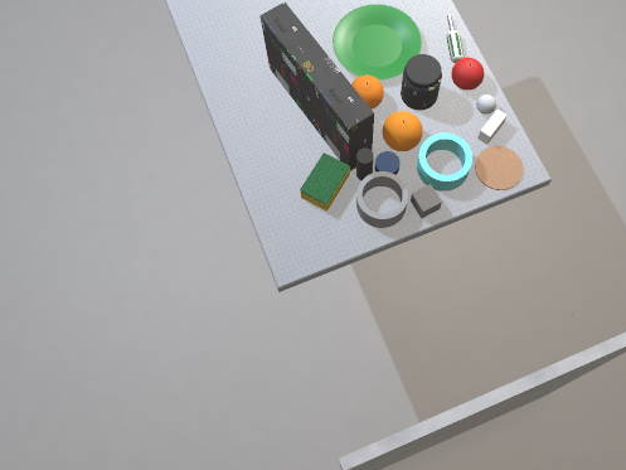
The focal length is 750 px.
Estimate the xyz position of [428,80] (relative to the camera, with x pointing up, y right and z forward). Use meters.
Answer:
(0.296, 0.222, 1.420)

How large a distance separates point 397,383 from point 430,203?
86.2cm

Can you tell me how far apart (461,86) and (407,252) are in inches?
32.85

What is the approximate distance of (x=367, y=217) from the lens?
4.614 feet

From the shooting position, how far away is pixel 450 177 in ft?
4.621

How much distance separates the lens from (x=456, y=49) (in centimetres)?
152.5

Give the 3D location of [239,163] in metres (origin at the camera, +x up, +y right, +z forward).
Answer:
(0.142, -0.143, 1.490)

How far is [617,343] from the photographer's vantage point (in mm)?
1181

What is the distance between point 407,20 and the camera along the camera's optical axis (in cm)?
156.4

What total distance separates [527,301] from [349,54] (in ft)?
3.319

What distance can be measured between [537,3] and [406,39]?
1.184 m

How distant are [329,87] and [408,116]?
18.9cm

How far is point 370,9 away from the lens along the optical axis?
5.175 ft

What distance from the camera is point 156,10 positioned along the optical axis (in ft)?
8.432

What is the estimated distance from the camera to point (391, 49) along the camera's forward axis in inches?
61.29

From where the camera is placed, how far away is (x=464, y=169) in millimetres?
1412

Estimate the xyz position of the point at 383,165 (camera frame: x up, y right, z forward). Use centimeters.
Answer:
(13.4, 13.7, 144.9)
